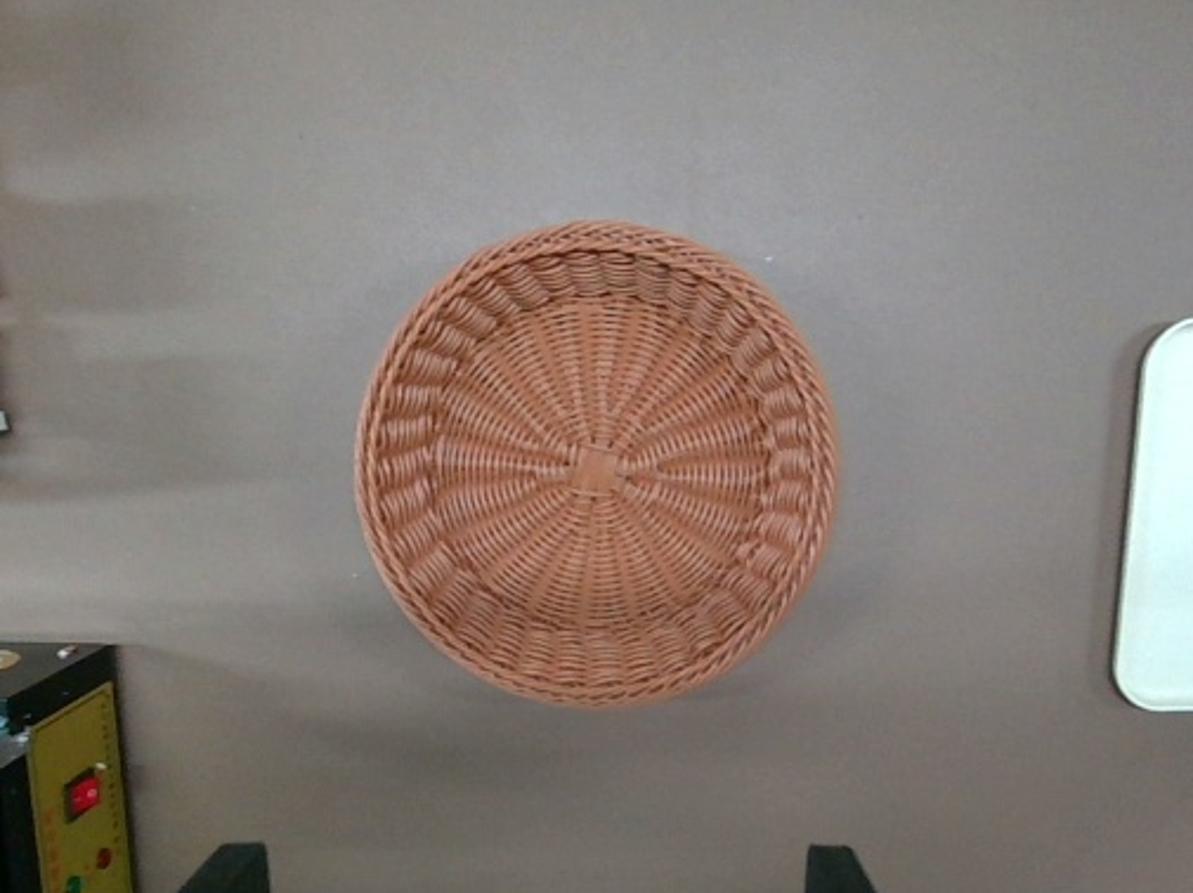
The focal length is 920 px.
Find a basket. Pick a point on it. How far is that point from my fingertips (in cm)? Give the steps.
Where the fingertips would meet: pixel (545, 861), depth ~ 16.3 cm
Basket: pixel (598, 450), depth ~ 60.0 cm
Forward = object depth - fingertip depth = 60.0 - 16.3 = 43.7 cm
Right of the fingertips ~ 0.3 cm
Down from the fingertips ~ -12.9 cm
Straight-line distance = sqrt(forward**2 + right**2 + down**2) = sqrt(43.7**2 + 0.3**2 + (-12.9)**2) = 45.6 cm
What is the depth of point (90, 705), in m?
0.600
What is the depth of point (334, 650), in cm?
63.8
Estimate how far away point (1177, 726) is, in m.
0.644
